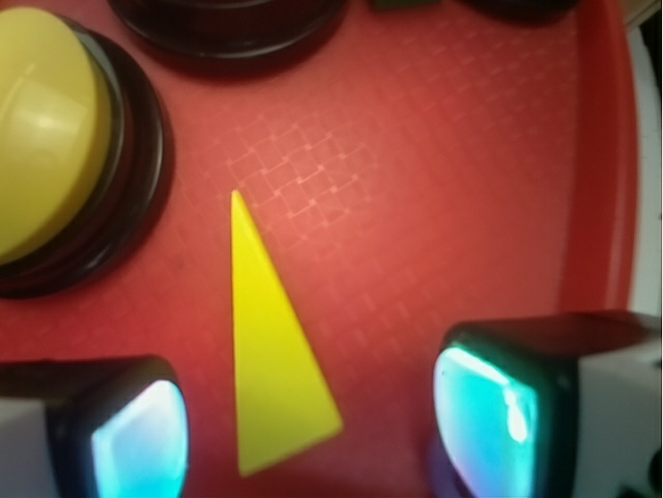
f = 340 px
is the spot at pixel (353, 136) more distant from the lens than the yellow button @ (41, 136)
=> Yes.
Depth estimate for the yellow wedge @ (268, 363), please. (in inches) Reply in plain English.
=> From where the picture was taken, the yellow wedge @ (268, 363) is about 3.9 in away.
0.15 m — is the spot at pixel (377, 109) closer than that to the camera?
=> Yes.
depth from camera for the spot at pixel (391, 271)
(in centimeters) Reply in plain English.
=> The distance between the lens and the spot at pixel (391, 271) is 11.1 cm.
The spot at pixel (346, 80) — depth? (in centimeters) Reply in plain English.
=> In this image, the depth of the spot at pixel (346, 80) is roughly 11.6 cm.
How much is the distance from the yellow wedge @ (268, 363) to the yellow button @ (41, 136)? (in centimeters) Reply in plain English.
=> The real-world distance between the yellow wedge @ (268, 363) and the yellow button @ (41, 136) is approximately 8.2 cm.
